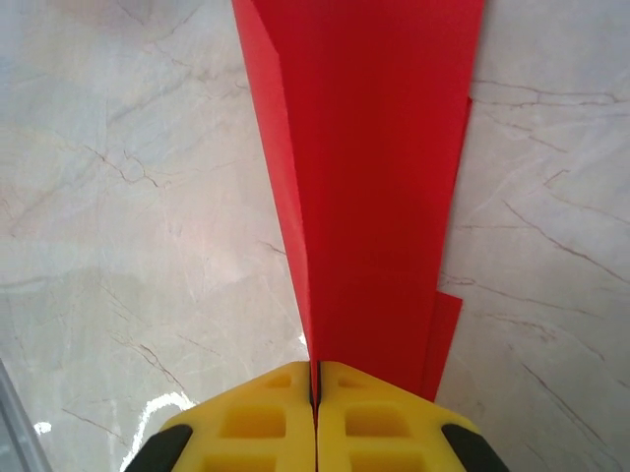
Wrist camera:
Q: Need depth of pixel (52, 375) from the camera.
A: 8.0 in
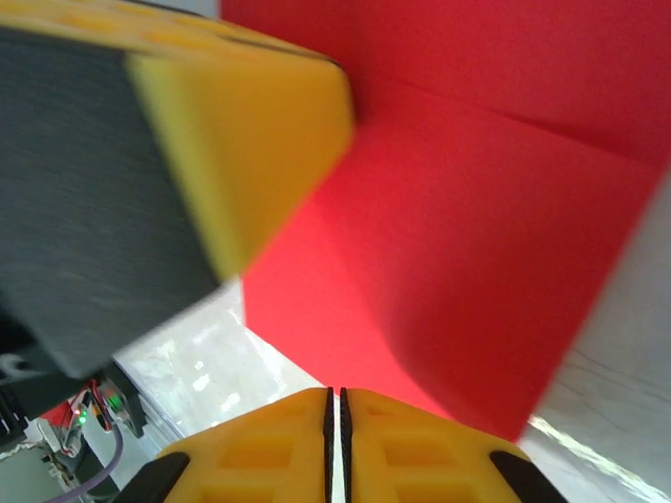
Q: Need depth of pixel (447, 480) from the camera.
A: 2.2 in
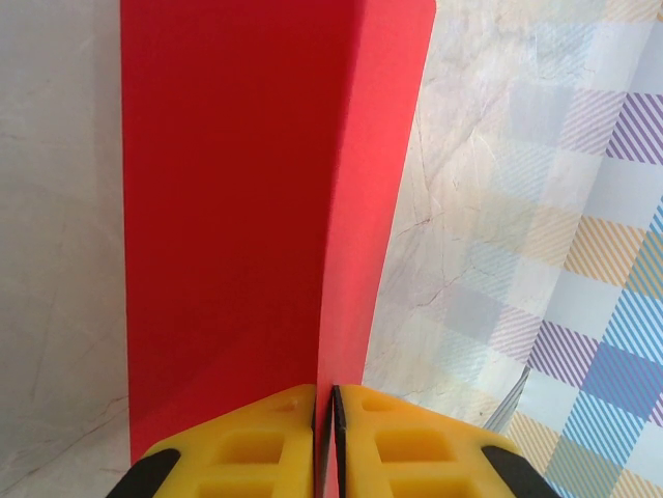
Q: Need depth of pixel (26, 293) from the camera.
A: 2.6 in
